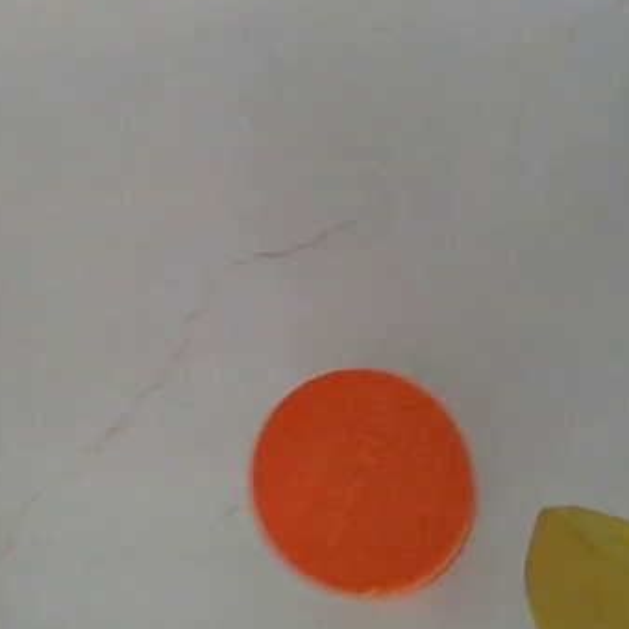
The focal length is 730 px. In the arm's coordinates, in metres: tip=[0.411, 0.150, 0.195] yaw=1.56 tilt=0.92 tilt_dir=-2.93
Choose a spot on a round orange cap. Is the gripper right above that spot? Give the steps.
Round orange cap: at (365, 485)
Going straight down, the gripper lands at: (322, 565)
Offset right in the image ≈ 0.011 m
Offset up in the image ≈ 0.017 m
Image right, in the arm's axes = (cos(yaw), sin(yaw)) = (cos(1.56), sin(1.56)) = (0.011, 1.000)
Image up, in the arm's axes = (-sin(yaw), cos(yaw)) = (-1.000, 0.011)
Move = offset right × image right + offset up × image up = 0.011 × (0.011, 1.000) + 0.017 × (-1.000, 0.011) = (-0.017, 0.011) m
Goal = tip + move = (0.411, 0.150) + (-0.017, 0.011) = (0.394, 0.161) m
Distance to move = √((-0.017)² + 0.011²) = 0.02025 m
Lined up (within 0.02 m)? 0.02025 ≥ 0.02, so no
